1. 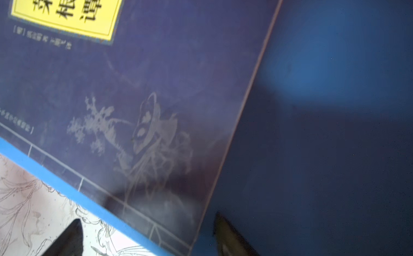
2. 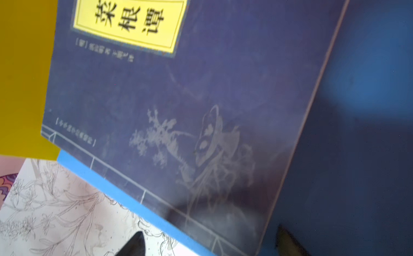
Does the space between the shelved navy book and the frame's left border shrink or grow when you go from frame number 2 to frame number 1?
shrink

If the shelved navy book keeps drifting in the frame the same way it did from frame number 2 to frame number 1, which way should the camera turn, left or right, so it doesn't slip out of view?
left

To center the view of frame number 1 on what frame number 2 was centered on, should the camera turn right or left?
left

